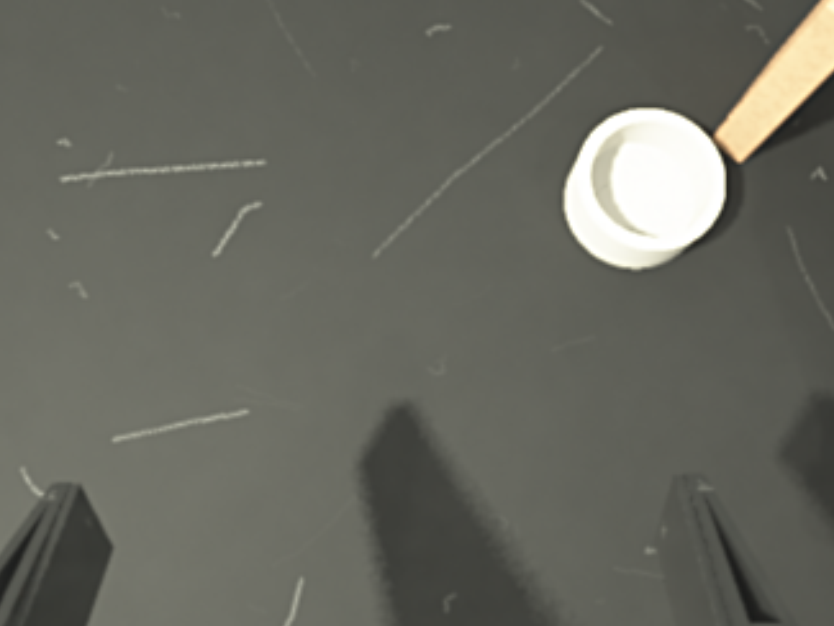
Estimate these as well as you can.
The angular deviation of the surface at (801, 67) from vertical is 0°.
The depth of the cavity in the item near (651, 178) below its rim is 0.5 inches.
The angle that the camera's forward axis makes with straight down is 14°.
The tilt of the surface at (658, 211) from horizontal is 0°.
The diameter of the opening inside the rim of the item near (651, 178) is 1.2 inches.
